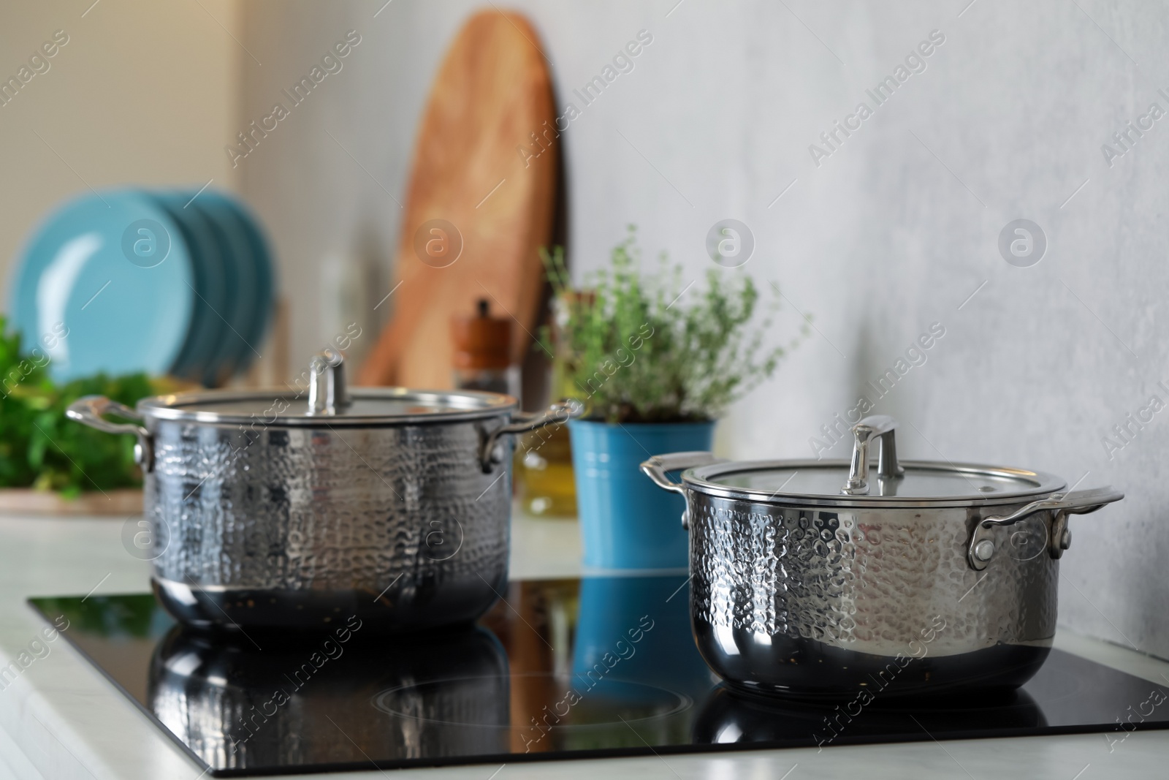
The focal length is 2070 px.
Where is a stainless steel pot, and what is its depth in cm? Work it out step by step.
Location: (324, 501)
Edge pixels: (68, 413), (510, 508)
Apparent size = √((510 − 68)² + (508 − 413)²) = 452 px
True size ≈ 24.6 cm
Depth = focal length × true size / apparent size = 2070 × 24.6 / 452 = 112.7 cm
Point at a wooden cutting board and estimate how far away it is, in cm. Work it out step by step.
Location: (473, 200)
Edge pixels: (427, 386), (518, 17)
Apparent size = √((518 − 427)² + (386 − 17)²) = 380 px
True size ≈ 35.2 cm
Depth = focal length × true size / apparent size = 2070 × 35.2 / 380 = 191.7 cm
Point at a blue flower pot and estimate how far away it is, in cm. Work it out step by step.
Location: (630, 493)
Edge pixels: (629, 423), (631, 567)
Apparent size = √((631 − 629)² + (567 − 423)²) = 144 px
True size ≈ 9.5 cm
Depth = focal length × true size / apparent size = 2070 × 9.5 / 144 = 136.6 cm
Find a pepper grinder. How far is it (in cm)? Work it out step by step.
Location: (484, 353)
Edge pixels: (479, 298), (494, 392)
Apparent size = √((494 − 479)² + (392 − 298)²) = 95 px
True size ≈ 7.3 cm
Depth = focal length × true size / apparent size = 2070 × 7.3 / 95 = 159.1 cm
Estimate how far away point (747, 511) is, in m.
1.016
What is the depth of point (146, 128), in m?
3.016
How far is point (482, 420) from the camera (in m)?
1.161
